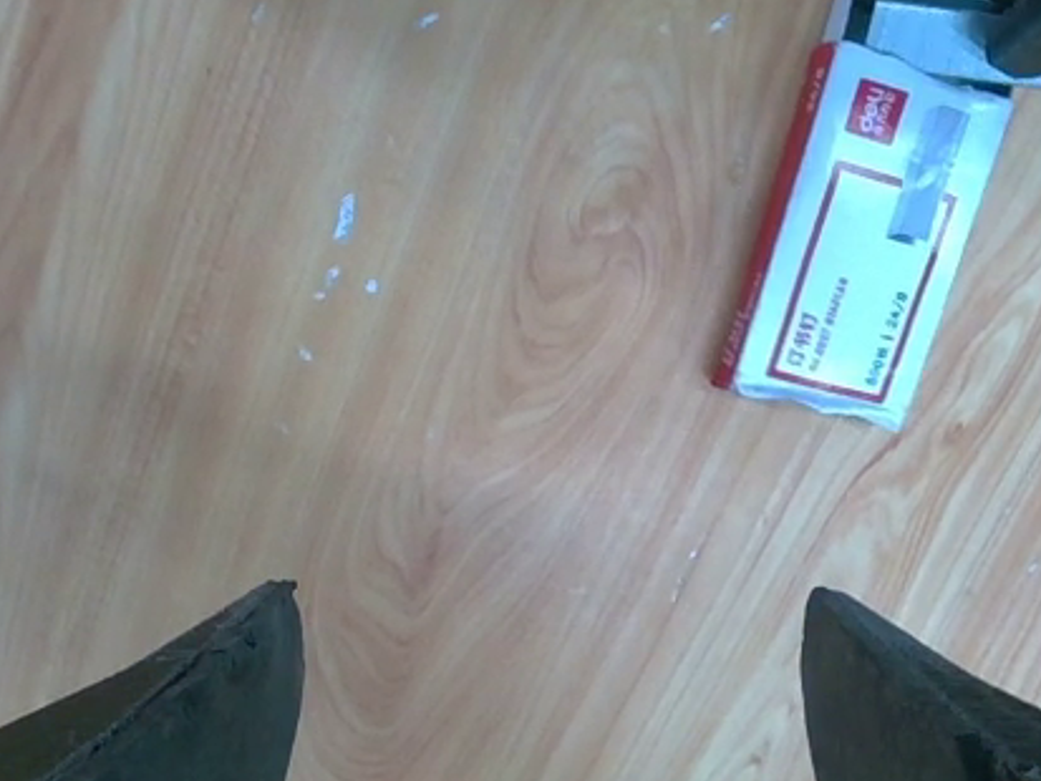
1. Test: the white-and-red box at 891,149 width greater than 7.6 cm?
no
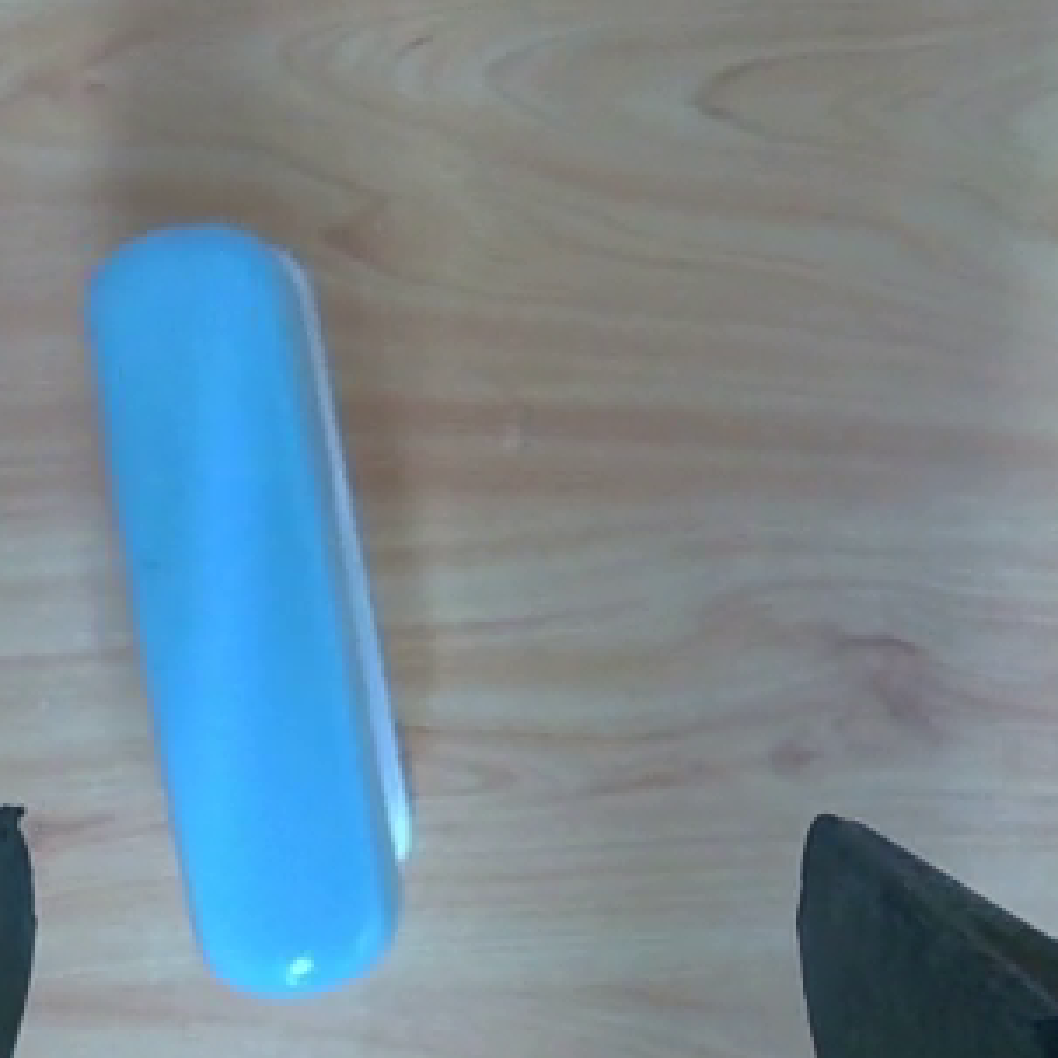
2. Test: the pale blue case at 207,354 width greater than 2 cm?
yes
